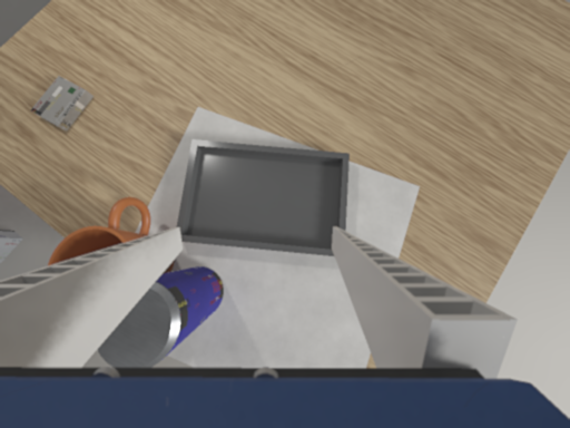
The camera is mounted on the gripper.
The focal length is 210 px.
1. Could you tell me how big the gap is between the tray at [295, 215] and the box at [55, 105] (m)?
0.188 m.
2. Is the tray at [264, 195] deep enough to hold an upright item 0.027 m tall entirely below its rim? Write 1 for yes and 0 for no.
0
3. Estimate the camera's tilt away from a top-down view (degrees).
9°.
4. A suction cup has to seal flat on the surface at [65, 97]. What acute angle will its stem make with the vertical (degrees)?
0°.
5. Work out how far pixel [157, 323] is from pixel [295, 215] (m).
0.186 m.
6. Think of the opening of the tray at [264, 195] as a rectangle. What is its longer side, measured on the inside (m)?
0.200 m.
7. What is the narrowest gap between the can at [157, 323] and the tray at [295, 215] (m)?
0.030 m.
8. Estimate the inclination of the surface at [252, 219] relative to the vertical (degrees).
90°.
